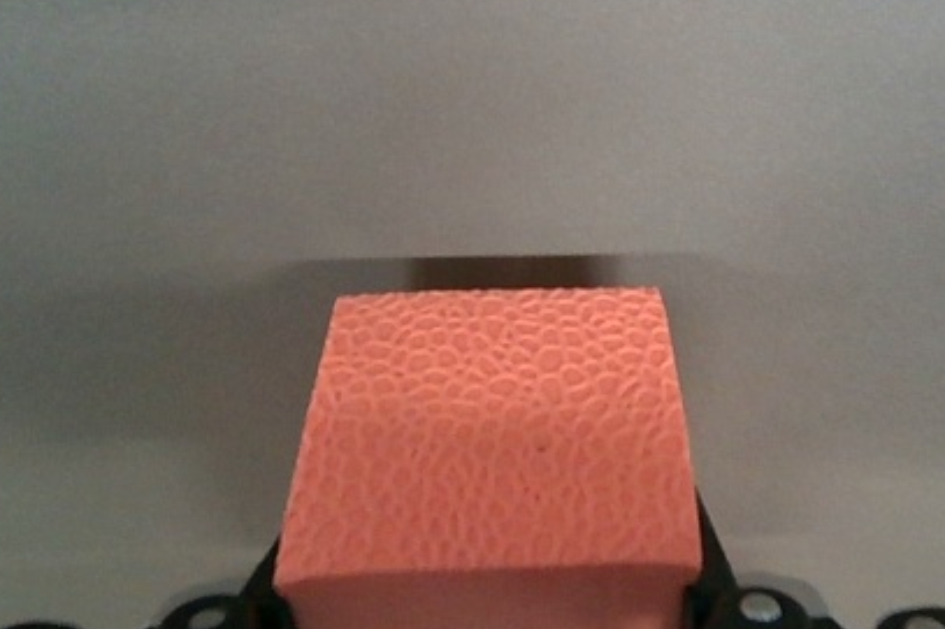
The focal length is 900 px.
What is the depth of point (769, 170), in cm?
17.6
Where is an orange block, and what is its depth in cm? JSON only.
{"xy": [491, 560], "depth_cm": 11.5}
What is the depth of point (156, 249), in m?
0.184
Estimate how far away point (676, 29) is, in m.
0.164
